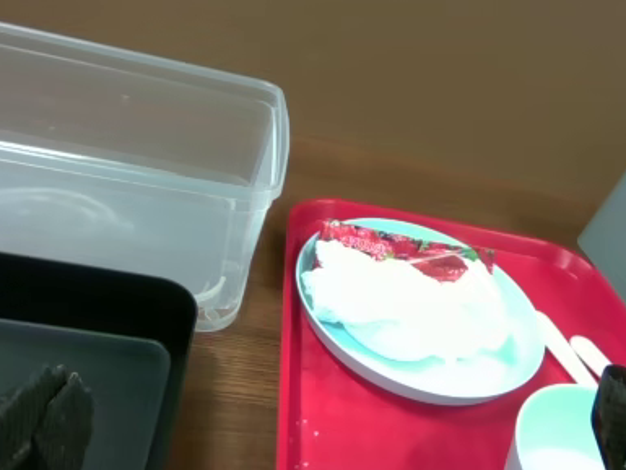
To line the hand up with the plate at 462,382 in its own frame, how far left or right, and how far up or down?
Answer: Right 7.8 centimeters and down 18.0 centimeters
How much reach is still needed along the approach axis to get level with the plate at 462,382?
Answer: 18.5 centimeters
